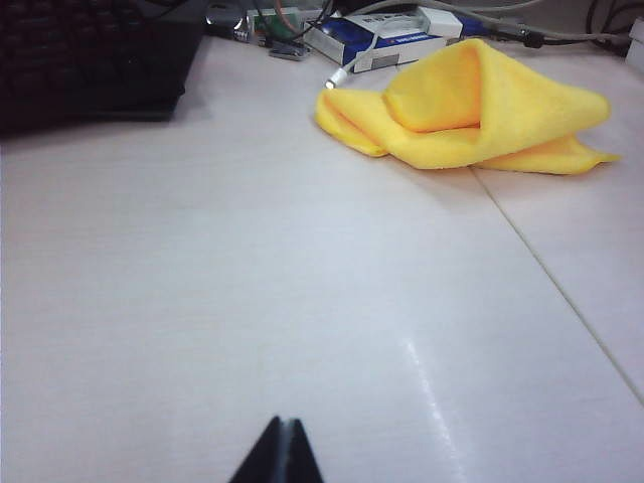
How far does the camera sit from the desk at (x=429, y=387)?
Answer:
The desk at (x=429, y=387) sits about 217 mm away.
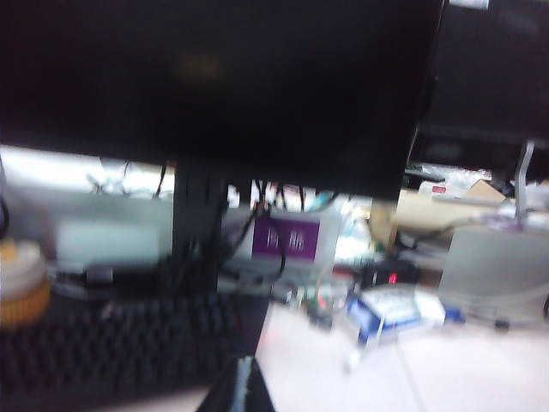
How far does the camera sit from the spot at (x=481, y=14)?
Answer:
The spot at (x=481, y=14) sits about 696 mm away.
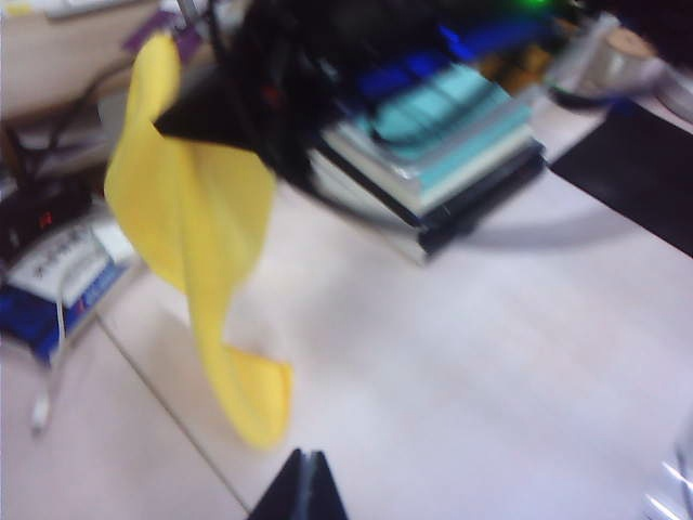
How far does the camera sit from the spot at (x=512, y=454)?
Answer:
The spot at (x=512, y=454) sits about 472 mm away.
